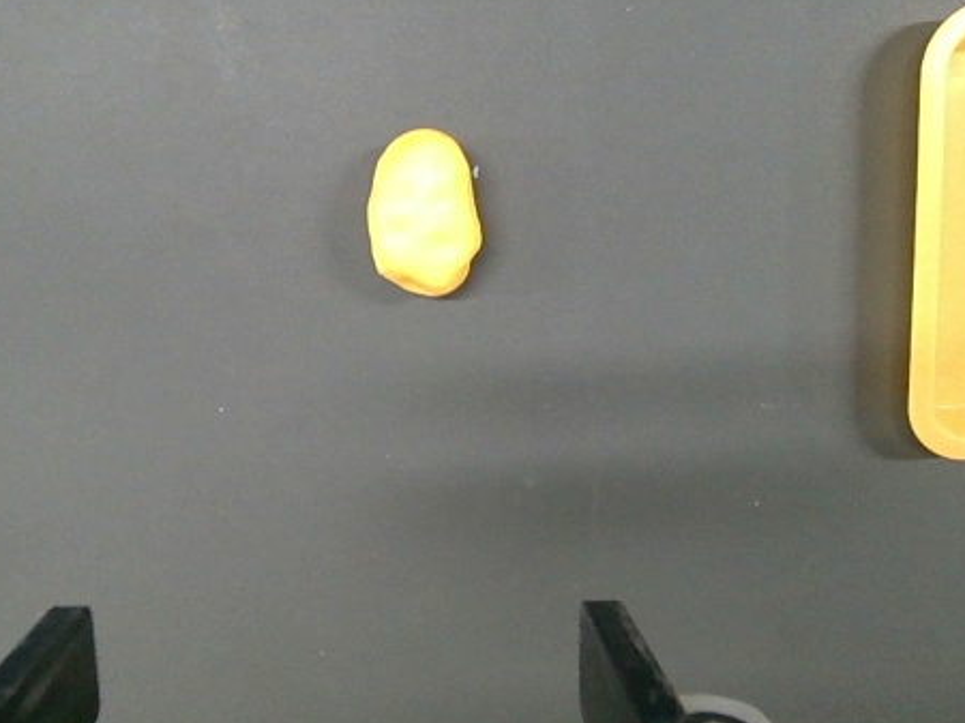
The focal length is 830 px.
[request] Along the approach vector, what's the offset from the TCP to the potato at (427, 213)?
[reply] I'd say 30.5 centimeters.
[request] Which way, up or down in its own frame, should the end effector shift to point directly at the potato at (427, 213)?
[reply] It's up.
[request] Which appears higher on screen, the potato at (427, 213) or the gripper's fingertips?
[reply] The potato at (427, 213) is higher in the image.
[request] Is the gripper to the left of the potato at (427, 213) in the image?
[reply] yes
